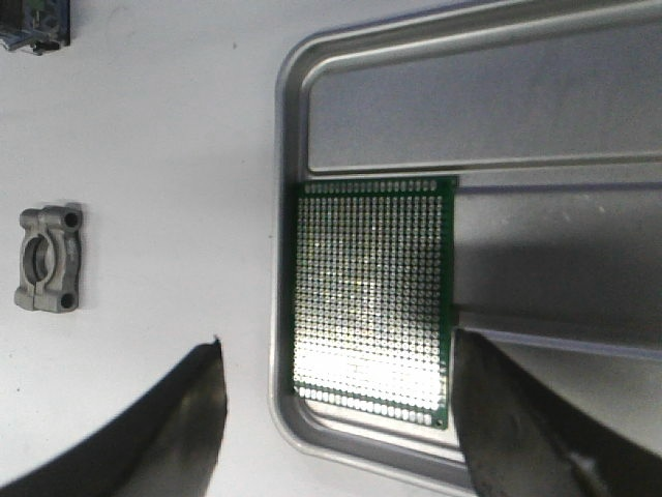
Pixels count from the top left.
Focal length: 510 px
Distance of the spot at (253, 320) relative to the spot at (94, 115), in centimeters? Best guess: 14 cm.
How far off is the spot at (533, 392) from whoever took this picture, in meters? The spot at (533, 392) sits about 0.09 m away.
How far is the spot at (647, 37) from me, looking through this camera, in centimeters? 13 cm from the camera.
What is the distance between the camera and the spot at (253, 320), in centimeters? Depth: 20 cm.
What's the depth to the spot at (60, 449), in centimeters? Somewhere near 27 cm.
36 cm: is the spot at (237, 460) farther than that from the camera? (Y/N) N
